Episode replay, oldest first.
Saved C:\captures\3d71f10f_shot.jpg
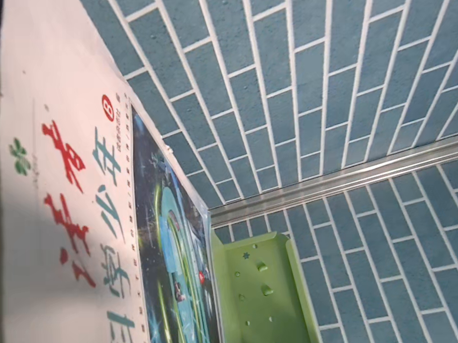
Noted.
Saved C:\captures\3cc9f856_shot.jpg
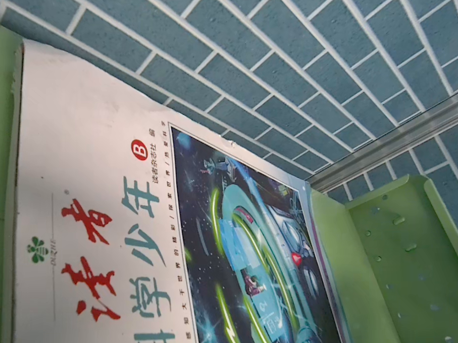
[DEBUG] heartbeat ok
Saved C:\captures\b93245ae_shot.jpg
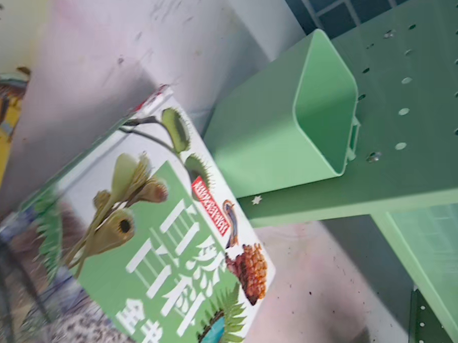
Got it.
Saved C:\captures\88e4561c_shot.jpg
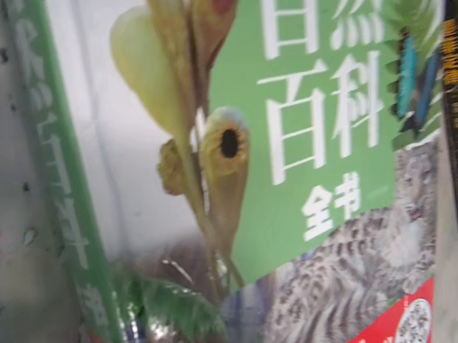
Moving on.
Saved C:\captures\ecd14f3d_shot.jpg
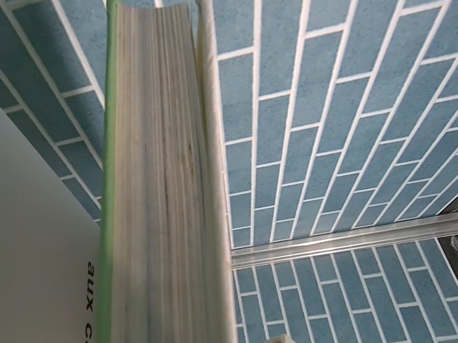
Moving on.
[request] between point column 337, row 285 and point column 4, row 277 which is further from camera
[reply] point column 337, row 285
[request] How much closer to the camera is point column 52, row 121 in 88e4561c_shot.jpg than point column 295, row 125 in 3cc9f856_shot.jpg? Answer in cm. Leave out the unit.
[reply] 54.0
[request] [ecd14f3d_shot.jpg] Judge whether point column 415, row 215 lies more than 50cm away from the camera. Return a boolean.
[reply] true
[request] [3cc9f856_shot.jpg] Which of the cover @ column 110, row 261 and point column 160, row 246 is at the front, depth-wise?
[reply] cover @ column 110, row 261
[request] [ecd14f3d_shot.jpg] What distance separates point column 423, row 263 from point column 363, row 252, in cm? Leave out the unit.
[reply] 10.6
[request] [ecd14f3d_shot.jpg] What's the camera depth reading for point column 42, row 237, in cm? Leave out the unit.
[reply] 14.1
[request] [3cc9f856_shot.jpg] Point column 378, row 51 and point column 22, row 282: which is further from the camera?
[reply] point column 378, row 51
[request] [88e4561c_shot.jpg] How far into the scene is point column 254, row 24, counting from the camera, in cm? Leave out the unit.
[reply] 10.6
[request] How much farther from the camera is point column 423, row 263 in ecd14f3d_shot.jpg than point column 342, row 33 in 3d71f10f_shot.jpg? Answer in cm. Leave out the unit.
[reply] 27.8
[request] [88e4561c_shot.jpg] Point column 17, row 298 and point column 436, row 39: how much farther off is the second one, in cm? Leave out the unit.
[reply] 9.4
